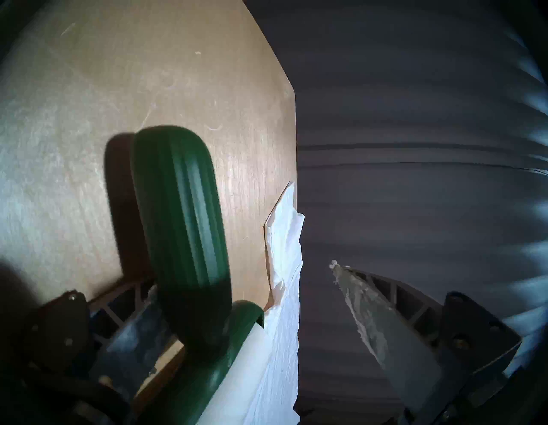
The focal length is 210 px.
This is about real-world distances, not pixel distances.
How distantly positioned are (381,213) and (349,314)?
56.4 centimetres

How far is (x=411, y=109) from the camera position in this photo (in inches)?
32.19

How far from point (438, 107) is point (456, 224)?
53.6cm

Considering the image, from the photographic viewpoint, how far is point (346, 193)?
0.965 m

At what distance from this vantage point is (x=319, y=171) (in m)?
0.981

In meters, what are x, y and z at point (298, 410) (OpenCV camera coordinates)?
(0.179, 1.291, 1.143)

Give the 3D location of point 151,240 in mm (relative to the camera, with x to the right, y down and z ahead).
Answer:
(-38, 9, 63)

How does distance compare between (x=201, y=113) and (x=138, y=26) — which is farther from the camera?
(x=201, y=113)

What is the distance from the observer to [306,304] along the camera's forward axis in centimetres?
112.3

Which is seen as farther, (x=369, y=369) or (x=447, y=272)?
(x=369, y=369)

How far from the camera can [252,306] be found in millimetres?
134

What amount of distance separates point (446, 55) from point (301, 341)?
1.660 m

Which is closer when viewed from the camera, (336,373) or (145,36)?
(145,36)

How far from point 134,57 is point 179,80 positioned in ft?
0.105

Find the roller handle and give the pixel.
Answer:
(183, 225)

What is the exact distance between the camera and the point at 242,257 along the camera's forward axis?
19.7 centimetres

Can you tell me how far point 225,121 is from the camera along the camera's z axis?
159 mm

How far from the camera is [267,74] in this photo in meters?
0.252
